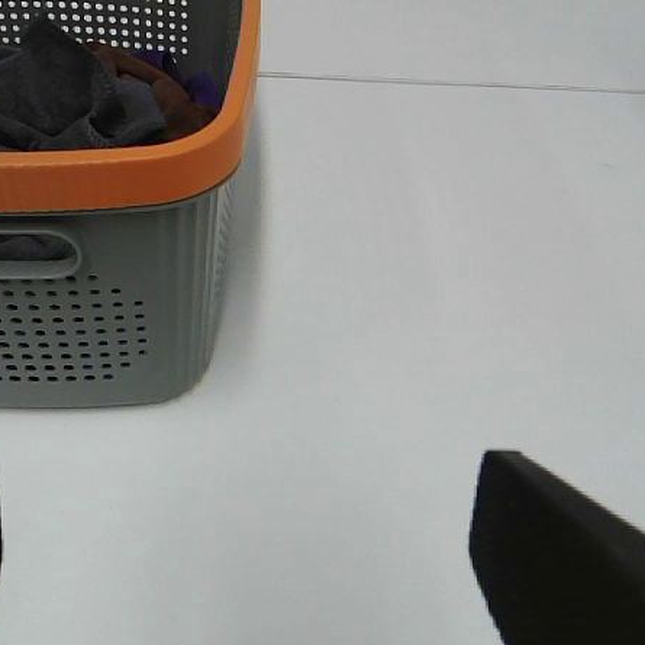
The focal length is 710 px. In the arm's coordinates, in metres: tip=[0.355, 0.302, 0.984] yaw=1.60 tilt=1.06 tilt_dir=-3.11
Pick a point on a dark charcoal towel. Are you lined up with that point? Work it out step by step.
Dark charcoal towel: pixel (42, 94)
Where the gripper would land, going straight down: below the picture
Offset right in the picture: about -0.120 m
Offset up in the picture: about 0.355 m
Picture right, in the arm's axes = (cos(yaw), sin(yaw)) = (cos(1.60), sin(1.60)) = (-0.029, 1.000)
Picture up, in the arm's axes = (-sin(yaw), cos(yaw)) = (-1.000, -0.029)
Move = offset right * picture right + offset up * picture up = -0.120 * (-0.029, 1.000) + 0.355 * (-1.000, -0.029) = (-0.352, -0.130) m
New position = tip + move = (0.355, 0.302) + (-0.352, -0.130) = (0.003, 0.172) m
Distance to move = sqrt((-0.352)^2 + (-0.130)^2) = 0.375 m
Lined up (within 0.02 m)? 0.375 >= 0.02, so no
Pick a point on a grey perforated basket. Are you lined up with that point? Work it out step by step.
Grey perforated basket: pixel (22, 310)
Where the gripper would land, going straight down: below the picture
Offset right in the picture: about -0.100 m
Offset up in the picture: about 0.176 m
Picture right, in the arm's axes = (cos(yaw), sin(yaw)) = (cos(1.60), sin(1.60)) = (-0.029, 1.000)
Picture up, in the arm's axes = (-sin(yaw), cos(yaw)) = (-1.000, -0.029)
Move = offset right * picture right + offset up * picture up = -0.100 * (-0.029, 1.000) + 0.176 * (-1.000, -0.029) = (-0.173, -0.105) m
New position = tip + move = (0.355, 0.302) + (-0.173, -0.105) = (0.182, 0.197) m
Distance to move = sqrt((-0.173)^2 + (-0.105)^2) = 0.202 m
Lined up (within 0.02 m)? 0.202 >= 0.02, so no
